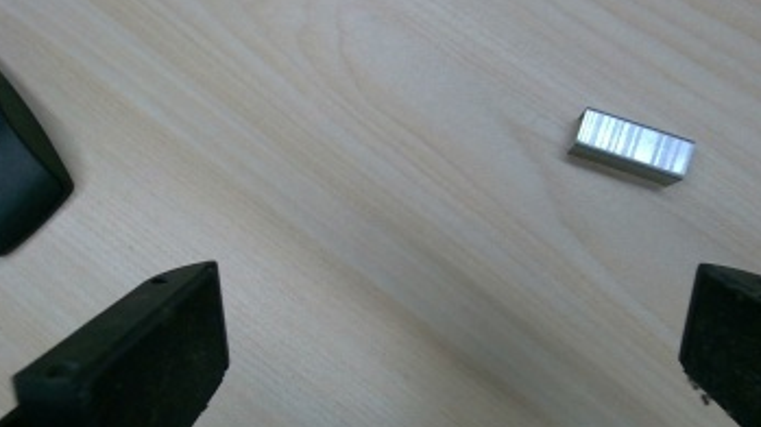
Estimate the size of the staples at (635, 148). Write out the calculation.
Real size ≈ 3.5 cm
Edge pixels: (575, 129), (687, 166)
Size in the image = √((687 − 575)² + (166 − 129)²) = 118 px
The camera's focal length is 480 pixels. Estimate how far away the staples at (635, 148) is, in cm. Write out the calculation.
Depth = focal length × real size ÷ size in the image = 480 × 3.5 ÷ 118 = 14.2 cm
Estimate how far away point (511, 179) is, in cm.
15.5
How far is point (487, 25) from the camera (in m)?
0.159
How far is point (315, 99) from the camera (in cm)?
16.2
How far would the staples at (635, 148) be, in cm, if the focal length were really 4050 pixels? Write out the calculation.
Depth = focal length × real size ÷ size in the image = 4050 × 3.5 ÷ 118 = 120.1 cm
